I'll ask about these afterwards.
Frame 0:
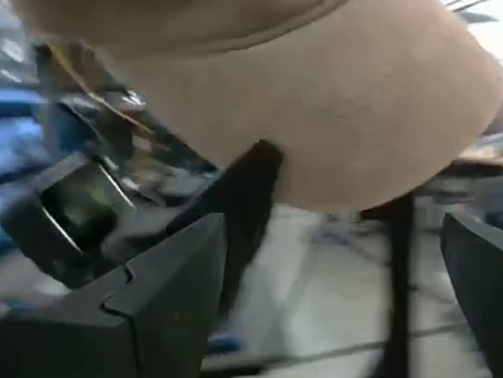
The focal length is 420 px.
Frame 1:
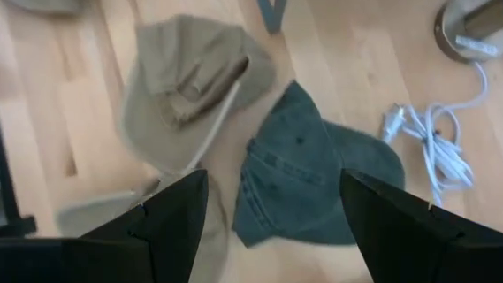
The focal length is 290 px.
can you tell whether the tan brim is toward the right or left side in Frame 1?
left
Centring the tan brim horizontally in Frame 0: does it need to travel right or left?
left
